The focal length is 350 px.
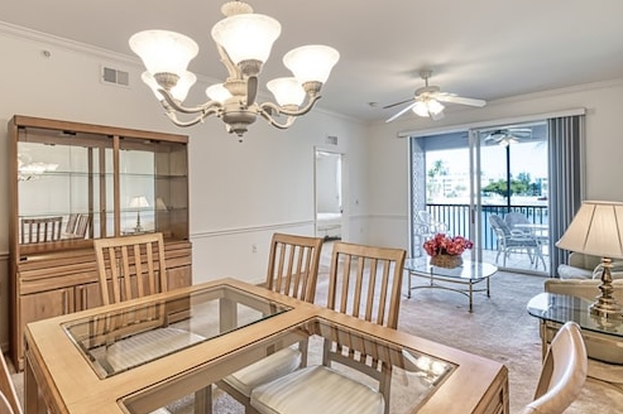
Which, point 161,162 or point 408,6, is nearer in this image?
point 408,6

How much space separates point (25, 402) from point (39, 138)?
2.07m

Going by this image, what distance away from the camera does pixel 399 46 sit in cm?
324

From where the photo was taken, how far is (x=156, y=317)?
188 centimetres

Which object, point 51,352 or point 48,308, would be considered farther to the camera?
point 48,308

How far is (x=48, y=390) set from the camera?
3.63 feet

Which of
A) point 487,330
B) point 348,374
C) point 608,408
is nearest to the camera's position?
point 348,374

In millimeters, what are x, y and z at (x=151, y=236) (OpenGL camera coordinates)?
(-1057, -192, -2253)

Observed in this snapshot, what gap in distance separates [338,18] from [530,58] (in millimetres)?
2313

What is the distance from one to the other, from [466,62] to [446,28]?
3.07ft

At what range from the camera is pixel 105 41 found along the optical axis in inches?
118

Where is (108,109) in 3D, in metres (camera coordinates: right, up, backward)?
(-2.02, 0.98, -3.32)

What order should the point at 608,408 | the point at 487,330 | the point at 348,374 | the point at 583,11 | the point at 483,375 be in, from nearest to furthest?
the point at 483,375 → the point at 348,374 → the point at 608,408 → the point at 583,11 → the point at 487,330

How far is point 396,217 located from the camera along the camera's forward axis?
259 inches

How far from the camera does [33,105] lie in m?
2.86

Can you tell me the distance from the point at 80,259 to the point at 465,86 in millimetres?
4767

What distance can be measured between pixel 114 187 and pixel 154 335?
1.85 meters

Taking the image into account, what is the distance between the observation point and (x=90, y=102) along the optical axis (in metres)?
3.20

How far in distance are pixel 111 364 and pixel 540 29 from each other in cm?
386

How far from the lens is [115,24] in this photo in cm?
270

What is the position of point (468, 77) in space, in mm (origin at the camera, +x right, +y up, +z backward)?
(1899, 1582, -4215)

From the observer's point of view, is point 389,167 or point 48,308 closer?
point 48,308

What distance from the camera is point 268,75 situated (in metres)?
4.00
